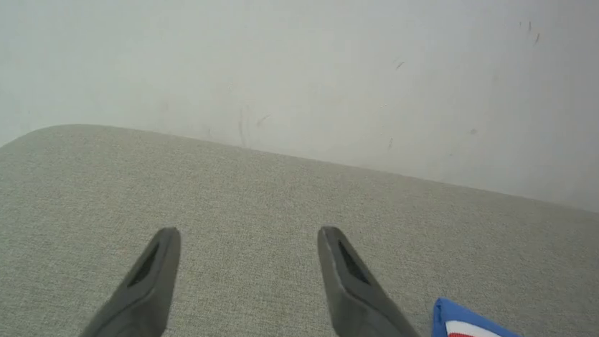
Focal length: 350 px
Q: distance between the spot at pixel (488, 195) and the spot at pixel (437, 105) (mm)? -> 178 millimetres
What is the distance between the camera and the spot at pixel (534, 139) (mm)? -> 631 millimetres
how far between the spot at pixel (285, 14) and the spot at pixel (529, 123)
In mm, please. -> 433 millimetres
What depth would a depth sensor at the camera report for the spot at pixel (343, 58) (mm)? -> 582 millimetres
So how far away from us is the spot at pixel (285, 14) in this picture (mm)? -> 553 millimetres
